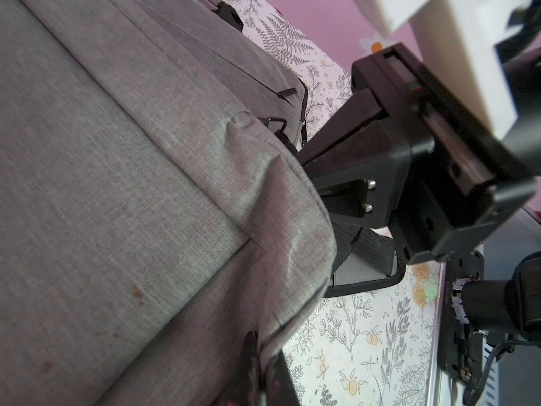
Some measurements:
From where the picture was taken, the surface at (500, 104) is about 3.3 inches away.
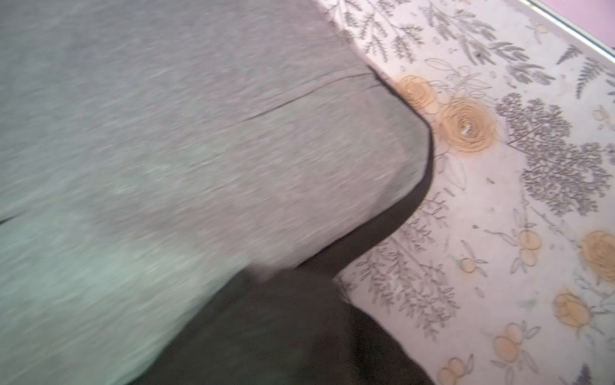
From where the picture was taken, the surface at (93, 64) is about 4.5 inches away.
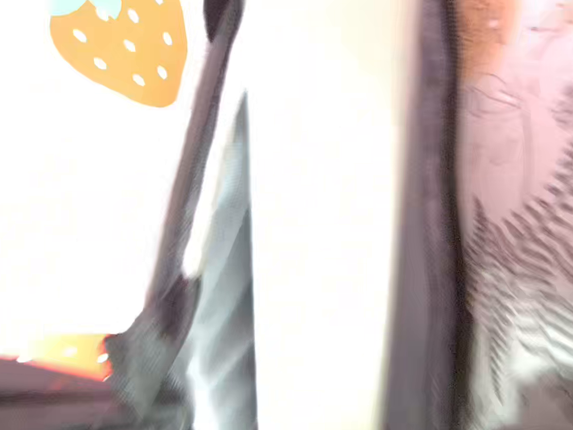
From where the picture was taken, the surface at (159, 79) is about 19.8 inches away.
